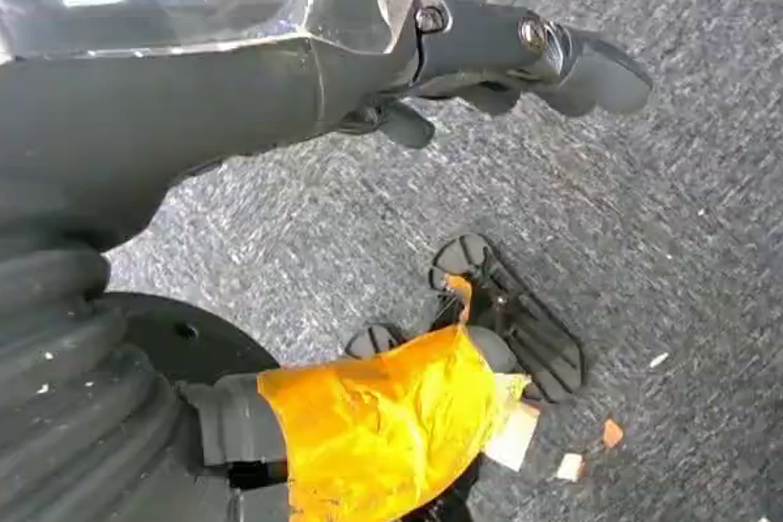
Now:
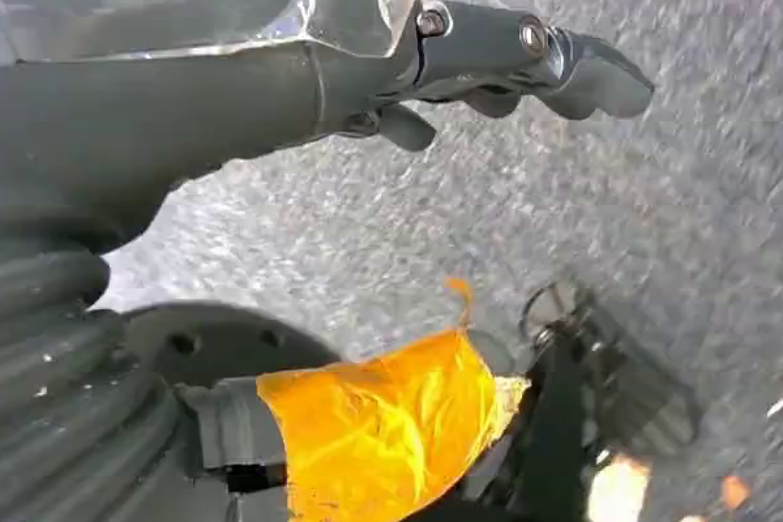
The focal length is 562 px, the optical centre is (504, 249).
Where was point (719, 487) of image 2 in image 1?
[599, 428]
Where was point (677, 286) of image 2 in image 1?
[579, 247]
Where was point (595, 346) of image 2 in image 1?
[500, 299]
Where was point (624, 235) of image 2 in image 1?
[534, 195]
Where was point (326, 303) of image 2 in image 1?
[230, 237]
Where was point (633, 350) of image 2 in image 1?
[533, 304]
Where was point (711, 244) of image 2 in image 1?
[614, 211]
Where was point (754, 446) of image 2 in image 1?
[633, 395]
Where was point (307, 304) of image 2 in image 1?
[208, 237]
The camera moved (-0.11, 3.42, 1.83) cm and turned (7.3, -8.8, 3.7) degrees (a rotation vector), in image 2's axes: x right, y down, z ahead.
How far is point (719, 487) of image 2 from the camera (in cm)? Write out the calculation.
Match in image 1: (599, 428)
Lens distortion: small
Corrected for the turn = (599, 428) rotated by (-7.3, 8.8, -3.7) degrees = (714, 510)
Parallax in y = 510 − 487 = 23 px
Pixels from centre = 510 − 249 = 261 px
Depth = (focal length × move down − pixels from centre × move ahead) ÷ parallax = (562 × 3.42 − 261 × 1.83) ÷ 23 = (1922.04 − 477.63) ÷ 23 = 1444.41 ÷ 23 = 62.8 cm
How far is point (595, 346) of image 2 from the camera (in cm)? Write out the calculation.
Match in image 1: (500, 299)
Lens distortion: small
Corrected for the turn = (500, 299) rotated by (-7.3, 8.8, -3.7) degrees = (593, 371)
Parallax in y = 371 − 346 = 25 px
Pixels from centre = 371 − 249 = 122 px
Depth = (focal length × move down − pixels from centre × move ahead) ÷ parallax = (562 × 3.42 − 122 × 1.83) ÷ 25 = (1922.04 − 223.26) ÷ 25 = 1698.78 ÷ 25 = 68.0 cm
